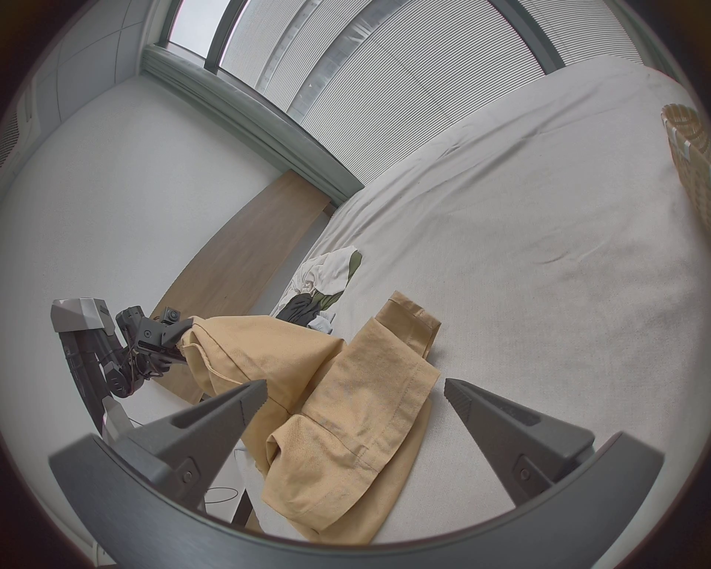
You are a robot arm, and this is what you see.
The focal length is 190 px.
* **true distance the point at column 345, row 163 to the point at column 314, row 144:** 25 centimetres
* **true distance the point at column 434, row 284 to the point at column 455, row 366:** 12 centimetres
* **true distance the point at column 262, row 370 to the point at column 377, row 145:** 132 centimetres
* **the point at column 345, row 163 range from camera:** 122 centimetres
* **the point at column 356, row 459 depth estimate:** 13 centimetres
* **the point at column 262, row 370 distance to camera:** 18 centimetres
